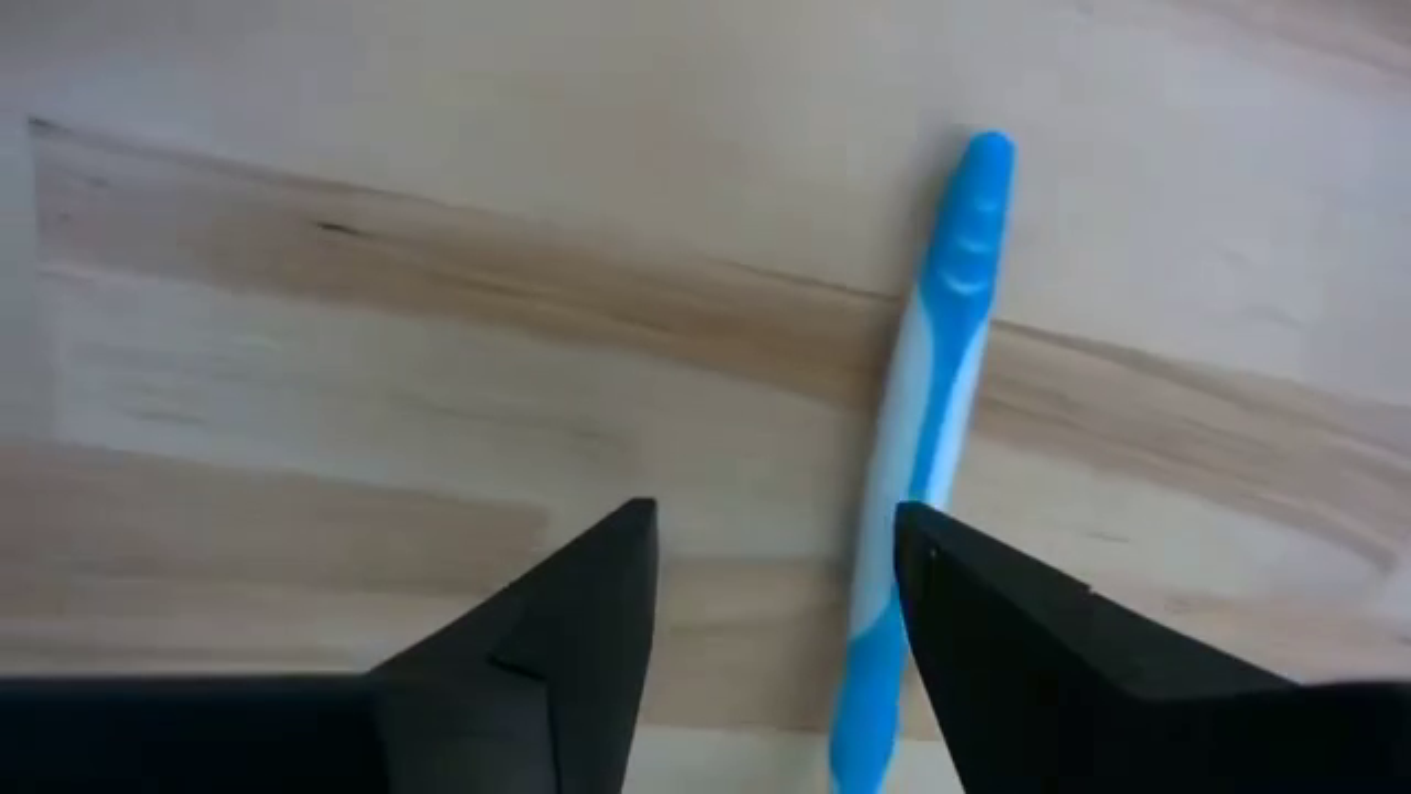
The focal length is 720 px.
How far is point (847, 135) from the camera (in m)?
0.101
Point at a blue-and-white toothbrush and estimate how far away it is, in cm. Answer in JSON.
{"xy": [922, 417], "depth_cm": 11.3}
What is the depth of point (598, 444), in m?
0.114
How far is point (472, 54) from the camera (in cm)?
9.1
